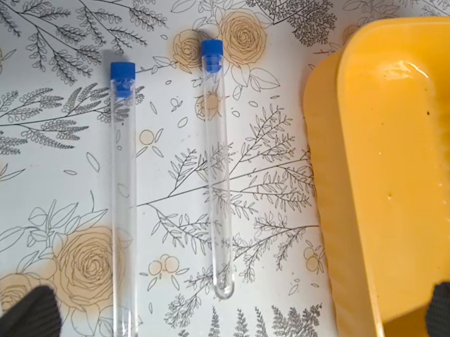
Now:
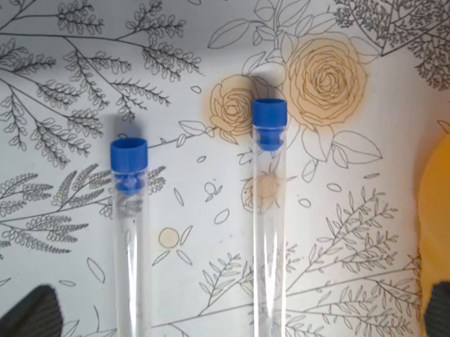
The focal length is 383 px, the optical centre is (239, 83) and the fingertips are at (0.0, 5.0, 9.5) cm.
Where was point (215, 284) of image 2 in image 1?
[180, 171]
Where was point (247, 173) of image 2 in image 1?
[198, 93]
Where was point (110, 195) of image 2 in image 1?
[105, 105]
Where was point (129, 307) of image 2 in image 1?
[118, 190]
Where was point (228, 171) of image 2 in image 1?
[186, 90]
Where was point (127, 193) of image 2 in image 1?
[121, 101]
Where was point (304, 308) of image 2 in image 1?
[240, 188]
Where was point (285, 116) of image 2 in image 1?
[222, 49]
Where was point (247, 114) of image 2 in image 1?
[196, 53]
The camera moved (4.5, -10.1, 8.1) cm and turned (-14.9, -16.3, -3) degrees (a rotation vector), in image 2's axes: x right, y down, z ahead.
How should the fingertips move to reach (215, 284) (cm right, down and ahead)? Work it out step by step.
Same point in image 1: (180, 171)
Lens distortion: small
With the camera's turn undone = (180, 171) rotated by (14.9, 16.3, 3) degrees = (289, 69)
Disparity in y = 69 - 284 = -215 px
Pixels from centre = 69 - 83 = -14 px
Depth = (focal length · move down - pixels from centre · move ahead) / disparity = (383 · (-10.1) - (-14) · 8.1) / (-215) = (-3868.3 - (-113.4)) / (-215) = -3754.9 / (-215) = 17.5 cm
Right of the camera ≈ -1.1 cm
Down from the camera ≈ 8.6 cm
Offset = (right, down, depth) - fingertips = (-1.1, 8.6, 17.5) - (0.0, 5.0, 9.5) = (-1.1, 3.6, 8.0) cm
Between the fingers? no
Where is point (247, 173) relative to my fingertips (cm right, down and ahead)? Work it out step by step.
Same point in image 1: (198, 93)
Lens distortion: small
With the camera's turn undone = (198, 93) rotated by (14.9, 16.3, 3) degrees = (311, -9)
Disparity in y = -9 - 173 = -182 px
Pixels from centre = -9 - 83 = -92 px
Depth = (focal length · move down - pixels from centre · move ahead) / disparity = (383 · (-10.1) - (-92) · 8.1) / (-182) = (-3868.3 - (-745.2)) / (-182) = -3123.1 / (-182) = 17.2 cm
Right of the camera ≈ 0.4 cm
Down from the camera ≈ 3.8 cm
Offset = (right, down, depth) - fingertips = (0.4, 3.8, 17.2) - (0.0, 5.0, 9.5) = (0.4, -1.2, 7.7) cm
Between the fingers? no
